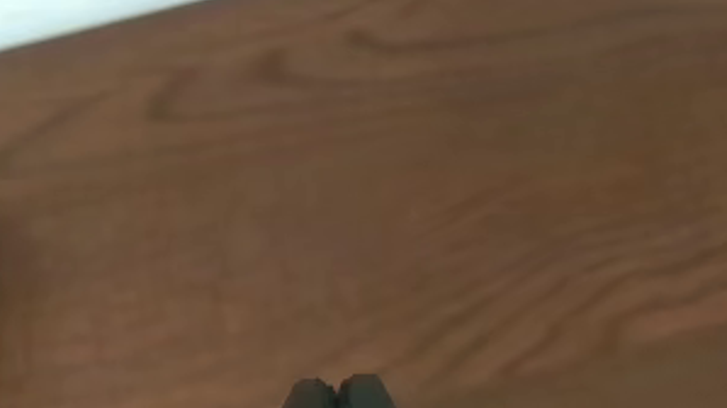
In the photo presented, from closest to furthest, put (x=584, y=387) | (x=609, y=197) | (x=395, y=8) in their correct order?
(x=584, y=387) < (x=609, y=197) < (x=395, y=8)

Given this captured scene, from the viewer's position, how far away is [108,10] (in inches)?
25.70

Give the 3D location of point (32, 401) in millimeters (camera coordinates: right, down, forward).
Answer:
(-228, 136, 541)

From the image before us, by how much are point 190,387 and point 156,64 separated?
262 millimetres

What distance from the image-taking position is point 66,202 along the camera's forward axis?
0.594 m

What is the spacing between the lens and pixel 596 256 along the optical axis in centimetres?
55.2

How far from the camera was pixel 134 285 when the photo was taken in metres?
0.567

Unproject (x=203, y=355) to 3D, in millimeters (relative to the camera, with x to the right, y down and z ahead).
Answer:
(-111, 103, 546)

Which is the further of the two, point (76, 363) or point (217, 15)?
point (217, 15)

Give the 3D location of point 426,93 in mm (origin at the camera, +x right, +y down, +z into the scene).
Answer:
(48, -86, 607)

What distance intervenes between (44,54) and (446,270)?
379 millimetres

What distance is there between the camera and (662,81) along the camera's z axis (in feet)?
1.959

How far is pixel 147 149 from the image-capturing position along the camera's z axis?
606 millimetres

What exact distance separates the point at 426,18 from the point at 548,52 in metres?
0.099

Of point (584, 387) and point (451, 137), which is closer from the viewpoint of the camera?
point (584, 387)

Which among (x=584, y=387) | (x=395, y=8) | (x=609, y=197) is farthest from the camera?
(x=395, y=8)

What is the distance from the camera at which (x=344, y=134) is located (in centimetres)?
59.9

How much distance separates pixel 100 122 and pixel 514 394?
0.371 m

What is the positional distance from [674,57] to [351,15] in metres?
0.252

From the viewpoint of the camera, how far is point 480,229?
56.5cm

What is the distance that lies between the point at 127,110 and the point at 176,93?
1.62 inches

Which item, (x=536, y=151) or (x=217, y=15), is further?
(x=217, y=15)

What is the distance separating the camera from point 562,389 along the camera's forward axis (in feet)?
1.714
